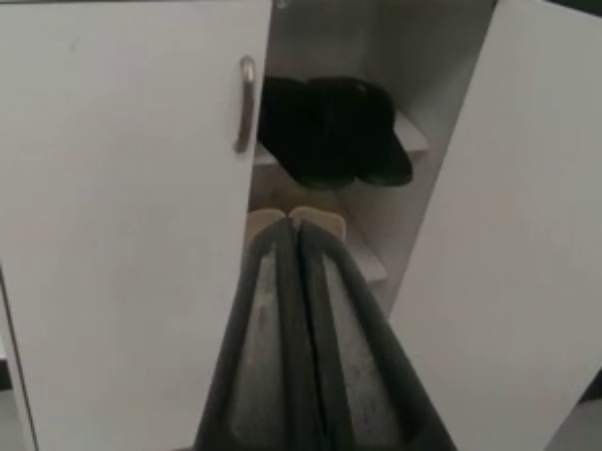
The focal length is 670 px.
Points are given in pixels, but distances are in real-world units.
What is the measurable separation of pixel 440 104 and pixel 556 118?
140 millimetres

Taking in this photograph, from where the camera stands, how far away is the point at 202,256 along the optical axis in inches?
26.45

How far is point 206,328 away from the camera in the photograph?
0.741 metres

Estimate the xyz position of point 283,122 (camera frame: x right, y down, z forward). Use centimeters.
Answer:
(-2.2, -11.2, 73.8)

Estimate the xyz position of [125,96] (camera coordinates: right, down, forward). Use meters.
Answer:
(-0.142, -0.103, 0.531)

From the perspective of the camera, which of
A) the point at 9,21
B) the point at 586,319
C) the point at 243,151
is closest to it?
the point at 9,21

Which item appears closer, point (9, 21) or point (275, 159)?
point (9, 21)

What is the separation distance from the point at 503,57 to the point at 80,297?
465 millimetres

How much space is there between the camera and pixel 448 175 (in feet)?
2.444

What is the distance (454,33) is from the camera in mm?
720

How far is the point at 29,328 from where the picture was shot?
24.96 inches

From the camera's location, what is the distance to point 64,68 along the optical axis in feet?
1.630

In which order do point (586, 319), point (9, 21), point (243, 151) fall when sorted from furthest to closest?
point (586, 319) → point (243, 151) → point (9, 21)

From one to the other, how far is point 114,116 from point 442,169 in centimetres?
37.0

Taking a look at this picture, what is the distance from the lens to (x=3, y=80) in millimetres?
482

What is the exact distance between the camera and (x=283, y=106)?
762 millimetres

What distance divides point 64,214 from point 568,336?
552 millimetres

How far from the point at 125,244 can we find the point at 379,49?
44.9 cm

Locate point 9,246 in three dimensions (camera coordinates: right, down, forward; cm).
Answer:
(-25.9, 1.8, 56.9)

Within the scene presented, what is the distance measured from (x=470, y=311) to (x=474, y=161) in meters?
0.193

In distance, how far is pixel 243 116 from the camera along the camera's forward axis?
0.575 metres

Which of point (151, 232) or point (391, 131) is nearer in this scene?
point (151, 232)

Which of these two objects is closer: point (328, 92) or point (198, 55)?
point (198, 55)
